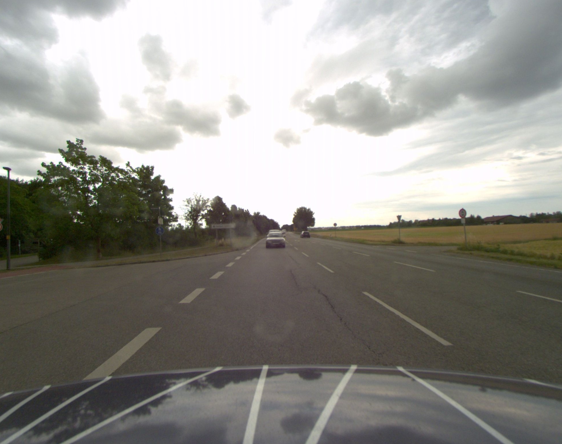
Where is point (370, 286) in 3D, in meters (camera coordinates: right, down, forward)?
(2.54, 1.85, 7.61)

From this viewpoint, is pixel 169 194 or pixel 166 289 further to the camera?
pixel 169 194

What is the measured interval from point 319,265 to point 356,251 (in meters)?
8.31

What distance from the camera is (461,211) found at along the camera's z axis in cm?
1737

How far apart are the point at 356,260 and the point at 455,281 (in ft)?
19.8

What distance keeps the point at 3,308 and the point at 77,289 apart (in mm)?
2153

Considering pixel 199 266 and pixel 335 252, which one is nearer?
pixel 199 266

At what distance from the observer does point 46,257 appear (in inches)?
816

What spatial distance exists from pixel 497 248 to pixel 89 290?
75.5ft

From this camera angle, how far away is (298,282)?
8.16 meters

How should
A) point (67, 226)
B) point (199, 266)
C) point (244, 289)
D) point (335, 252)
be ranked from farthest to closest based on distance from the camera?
point (67, 226) → point (335, 252) → point (199, 266) → point (244, 289)

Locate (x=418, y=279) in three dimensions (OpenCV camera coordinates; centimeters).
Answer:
(444, 186, 867)

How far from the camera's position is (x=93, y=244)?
24468mm

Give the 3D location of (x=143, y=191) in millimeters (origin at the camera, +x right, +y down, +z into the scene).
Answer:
(-16373, -3569, 30321)

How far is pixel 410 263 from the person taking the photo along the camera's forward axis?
41.1ft

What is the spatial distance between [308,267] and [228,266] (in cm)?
386

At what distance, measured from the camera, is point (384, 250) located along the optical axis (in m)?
20.0

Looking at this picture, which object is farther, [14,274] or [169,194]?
[169,194]

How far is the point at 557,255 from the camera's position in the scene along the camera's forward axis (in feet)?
46.0

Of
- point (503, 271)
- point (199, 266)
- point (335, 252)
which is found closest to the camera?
point (503, 271)

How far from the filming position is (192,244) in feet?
123

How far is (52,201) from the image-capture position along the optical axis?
79.3 feet

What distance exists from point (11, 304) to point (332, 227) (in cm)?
4362
